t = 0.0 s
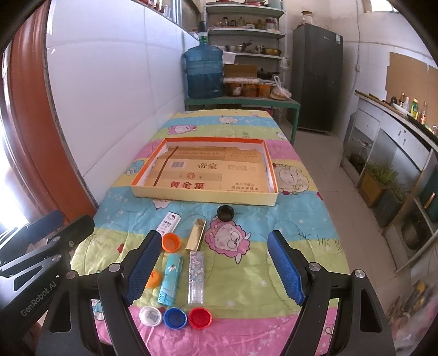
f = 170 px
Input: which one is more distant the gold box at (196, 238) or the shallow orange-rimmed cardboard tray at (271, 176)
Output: The shallow orange-rimmed cardboard tray.
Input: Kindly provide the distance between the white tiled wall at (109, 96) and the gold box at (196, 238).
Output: 415 millimeters.
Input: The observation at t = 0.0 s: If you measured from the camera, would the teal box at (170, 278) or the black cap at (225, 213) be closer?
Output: The teal box.
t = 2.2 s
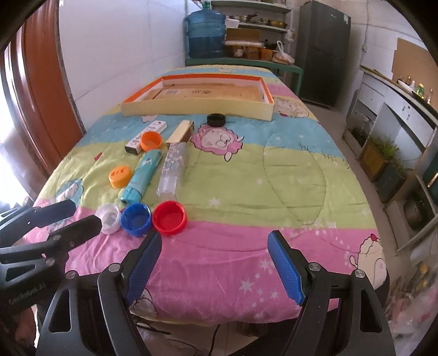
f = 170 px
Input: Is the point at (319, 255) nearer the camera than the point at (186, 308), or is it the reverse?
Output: The point at (186, 308).
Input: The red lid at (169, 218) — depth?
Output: 150 millimeters.
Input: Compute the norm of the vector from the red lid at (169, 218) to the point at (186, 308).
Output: 81 millimeters.
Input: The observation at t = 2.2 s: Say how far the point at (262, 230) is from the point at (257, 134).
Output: 155 millimeters.
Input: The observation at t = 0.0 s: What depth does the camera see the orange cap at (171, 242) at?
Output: 254 millimeters.
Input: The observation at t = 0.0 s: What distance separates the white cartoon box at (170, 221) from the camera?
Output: 284 millimeters.
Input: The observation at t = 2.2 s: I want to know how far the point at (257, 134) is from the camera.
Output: 242 millimeters.
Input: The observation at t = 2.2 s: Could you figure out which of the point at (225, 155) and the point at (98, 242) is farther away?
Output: The point at (225, 155).
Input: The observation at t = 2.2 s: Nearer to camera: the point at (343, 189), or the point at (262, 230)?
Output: The point at (262, 230).
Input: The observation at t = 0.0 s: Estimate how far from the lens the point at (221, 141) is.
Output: 485 millimeters.
